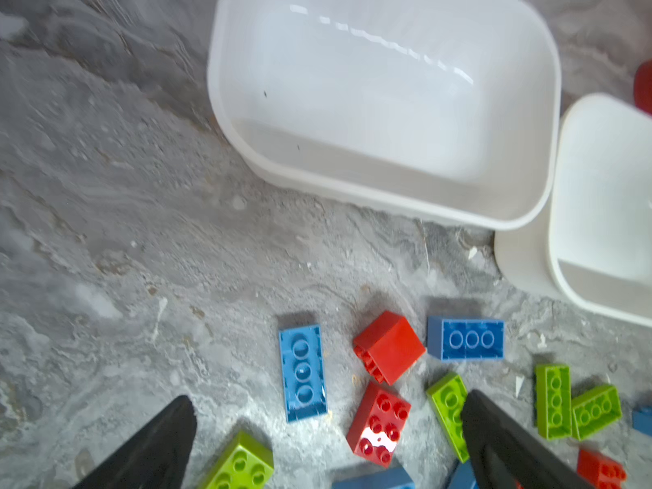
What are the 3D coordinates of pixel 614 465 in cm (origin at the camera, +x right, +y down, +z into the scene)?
(28.4, 20.3, 26.1)

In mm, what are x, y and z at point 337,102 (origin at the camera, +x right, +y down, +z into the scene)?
(10, -110, 230)

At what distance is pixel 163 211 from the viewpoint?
0.643 feet

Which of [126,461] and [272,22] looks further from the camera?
[272,22]

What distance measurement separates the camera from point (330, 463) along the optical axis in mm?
214

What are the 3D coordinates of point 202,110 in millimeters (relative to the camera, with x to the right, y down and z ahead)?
(-92, -93, 207)

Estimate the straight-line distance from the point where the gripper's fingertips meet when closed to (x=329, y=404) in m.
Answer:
0.140

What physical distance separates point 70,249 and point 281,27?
0.705ft

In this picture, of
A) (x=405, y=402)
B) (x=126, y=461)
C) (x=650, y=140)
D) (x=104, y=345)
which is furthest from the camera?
(x=650, y=140)

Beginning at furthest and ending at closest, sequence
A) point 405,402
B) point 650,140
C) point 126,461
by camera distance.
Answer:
point 650,140
point 405,402
point 126,461

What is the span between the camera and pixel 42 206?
0.179 metres

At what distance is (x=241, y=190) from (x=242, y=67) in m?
0.082

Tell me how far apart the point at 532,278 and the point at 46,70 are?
0.381 m

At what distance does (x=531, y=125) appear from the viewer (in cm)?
21.8

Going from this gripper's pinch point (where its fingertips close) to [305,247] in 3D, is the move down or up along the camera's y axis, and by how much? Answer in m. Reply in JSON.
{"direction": "up", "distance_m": 0.050}

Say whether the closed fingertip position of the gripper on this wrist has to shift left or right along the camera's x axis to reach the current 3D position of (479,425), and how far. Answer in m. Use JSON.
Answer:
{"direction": "right", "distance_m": 0.046}

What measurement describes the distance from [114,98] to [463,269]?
0.306 meters

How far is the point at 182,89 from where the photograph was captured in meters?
0.205

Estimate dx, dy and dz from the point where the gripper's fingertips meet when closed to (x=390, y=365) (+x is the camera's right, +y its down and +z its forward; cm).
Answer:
(4.7, 3.1, 10.5)

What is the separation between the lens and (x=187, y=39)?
0.208 metres

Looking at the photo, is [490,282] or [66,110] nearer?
[66,110]

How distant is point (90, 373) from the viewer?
0.179 meters

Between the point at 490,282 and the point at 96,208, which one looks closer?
the point at 96,208

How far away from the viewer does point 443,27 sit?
22.5 centimetres

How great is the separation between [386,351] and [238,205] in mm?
150

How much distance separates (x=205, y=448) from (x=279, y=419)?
2.10 inches

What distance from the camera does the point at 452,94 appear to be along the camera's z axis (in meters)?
0.256
